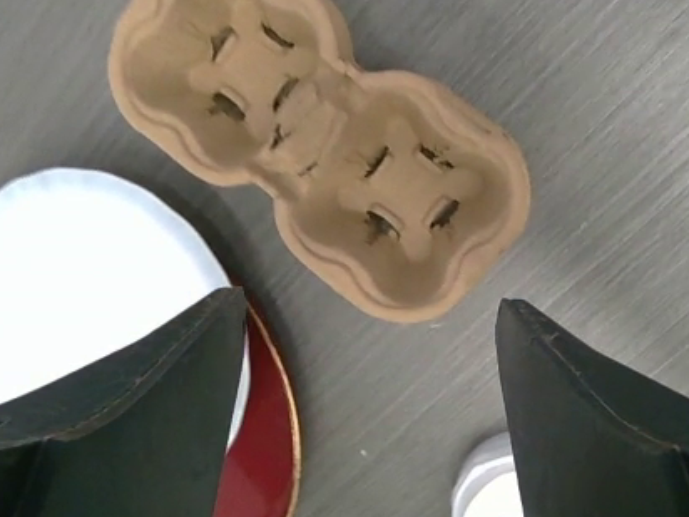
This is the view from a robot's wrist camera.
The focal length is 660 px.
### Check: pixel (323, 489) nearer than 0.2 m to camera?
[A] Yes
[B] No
B

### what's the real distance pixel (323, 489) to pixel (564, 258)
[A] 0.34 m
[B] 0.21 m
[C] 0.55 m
B

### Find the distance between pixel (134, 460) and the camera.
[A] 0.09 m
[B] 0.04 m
A

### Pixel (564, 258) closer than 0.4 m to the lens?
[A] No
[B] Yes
B

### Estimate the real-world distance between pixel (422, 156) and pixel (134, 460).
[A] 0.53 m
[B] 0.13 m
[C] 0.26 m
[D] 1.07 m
C

